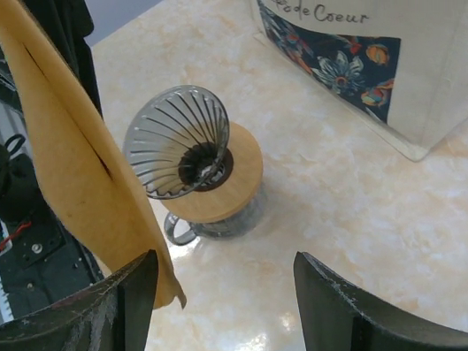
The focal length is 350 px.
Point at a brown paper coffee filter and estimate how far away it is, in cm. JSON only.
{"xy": [89, 186], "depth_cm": 13.1}
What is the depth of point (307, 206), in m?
0.440
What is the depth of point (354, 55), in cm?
37.7
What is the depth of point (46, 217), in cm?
50.7
